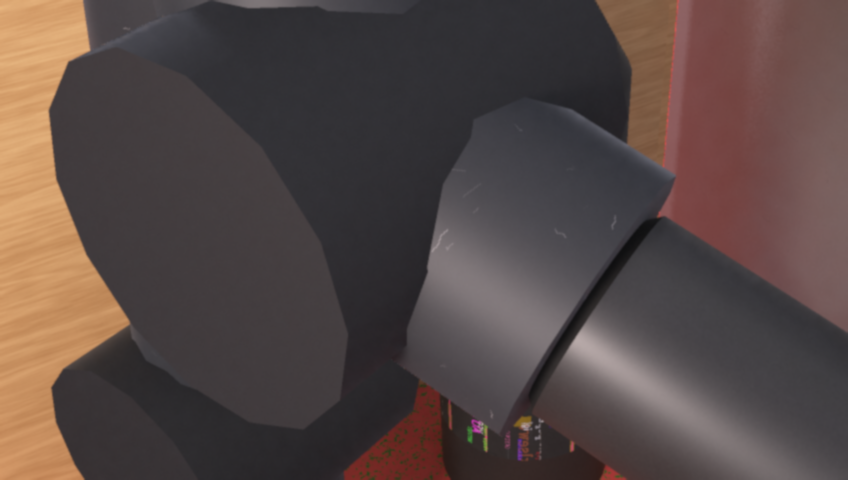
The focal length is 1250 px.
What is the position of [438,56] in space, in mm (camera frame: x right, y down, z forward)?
(3, -39, 265)

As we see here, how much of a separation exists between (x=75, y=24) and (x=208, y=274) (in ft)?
0.868

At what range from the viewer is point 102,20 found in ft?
1.116

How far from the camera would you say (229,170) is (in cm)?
24.6

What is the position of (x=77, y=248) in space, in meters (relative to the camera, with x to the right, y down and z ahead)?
(-0.154, 0.004, 0.556)

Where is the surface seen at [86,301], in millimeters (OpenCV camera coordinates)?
(-155, 28, 573)

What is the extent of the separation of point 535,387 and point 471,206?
0.148ft

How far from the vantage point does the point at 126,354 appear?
433 millimetres

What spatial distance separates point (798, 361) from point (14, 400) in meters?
0.424

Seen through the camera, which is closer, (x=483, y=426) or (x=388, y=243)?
(x=388, y=243)

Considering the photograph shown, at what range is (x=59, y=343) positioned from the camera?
577mm

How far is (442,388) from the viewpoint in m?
0.279

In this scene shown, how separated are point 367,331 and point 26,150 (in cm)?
31.2

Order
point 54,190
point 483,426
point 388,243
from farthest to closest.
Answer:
point 483,426 > point 54,190 > point 388,243

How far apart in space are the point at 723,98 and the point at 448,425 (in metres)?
0.641

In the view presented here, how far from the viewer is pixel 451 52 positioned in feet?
0.877

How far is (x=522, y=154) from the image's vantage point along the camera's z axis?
26.4 centimetres

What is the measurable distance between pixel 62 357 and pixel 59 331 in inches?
0.60

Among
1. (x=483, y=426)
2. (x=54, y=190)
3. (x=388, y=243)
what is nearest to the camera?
(x=388, y=243)

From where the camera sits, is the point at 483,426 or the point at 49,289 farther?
the point at 483,426

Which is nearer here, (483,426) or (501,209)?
(501,209)

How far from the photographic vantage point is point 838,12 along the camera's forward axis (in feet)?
2.904

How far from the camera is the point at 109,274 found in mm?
305
